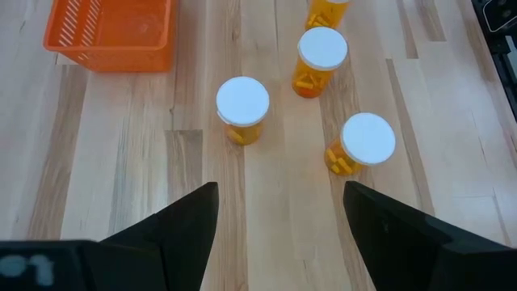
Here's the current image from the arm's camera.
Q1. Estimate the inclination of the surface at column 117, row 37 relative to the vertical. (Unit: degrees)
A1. 88

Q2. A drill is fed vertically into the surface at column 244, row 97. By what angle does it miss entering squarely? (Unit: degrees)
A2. 0

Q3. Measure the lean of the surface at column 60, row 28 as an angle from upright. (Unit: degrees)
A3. 12

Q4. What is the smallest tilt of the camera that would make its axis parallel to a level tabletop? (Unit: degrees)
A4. 72

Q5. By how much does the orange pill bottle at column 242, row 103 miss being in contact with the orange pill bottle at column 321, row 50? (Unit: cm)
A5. 4.7

